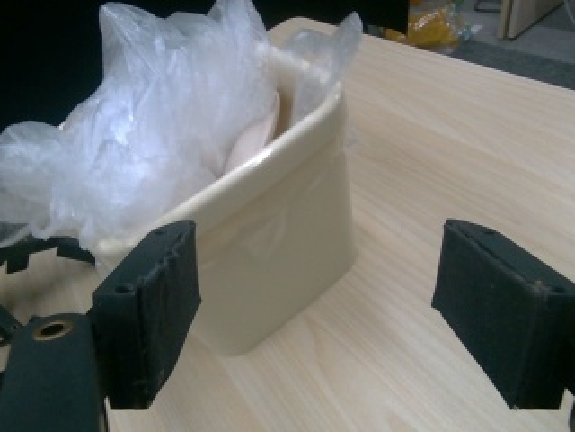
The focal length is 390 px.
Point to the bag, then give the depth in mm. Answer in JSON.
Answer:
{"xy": [151, 116], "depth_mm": 228}

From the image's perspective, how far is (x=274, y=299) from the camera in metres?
0.26

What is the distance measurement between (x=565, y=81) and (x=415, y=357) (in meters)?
1.50

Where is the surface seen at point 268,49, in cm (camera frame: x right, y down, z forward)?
(-1.2, -10.9, 25.5)

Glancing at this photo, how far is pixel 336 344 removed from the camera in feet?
0.90

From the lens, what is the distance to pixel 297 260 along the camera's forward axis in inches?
10.00

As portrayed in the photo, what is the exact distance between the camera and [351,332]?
27.6 cm

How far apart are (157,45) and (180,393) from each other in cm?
23.7

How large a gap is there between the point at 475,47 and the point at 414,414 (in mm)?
1729

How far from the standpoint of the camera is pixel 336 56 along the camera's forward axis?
0.729ft

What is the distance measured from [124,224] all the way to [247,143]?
93 millimetres

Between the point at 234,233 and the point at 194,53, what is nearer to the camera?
the point at 234,233

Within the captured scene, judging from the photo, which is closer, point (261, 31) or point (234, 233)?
point (234, 233)

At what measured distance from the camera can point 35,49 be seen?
0.96 m

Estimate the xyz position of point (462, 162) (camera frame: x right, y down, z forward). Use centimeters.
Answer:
(15.7, -4.8, 35.2)

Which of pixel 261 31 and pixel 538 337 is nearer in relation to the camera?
pixel 538 337

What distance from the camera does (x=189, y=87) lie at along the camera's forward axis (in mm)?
239

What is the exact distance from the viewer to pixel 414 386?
0.803 ft
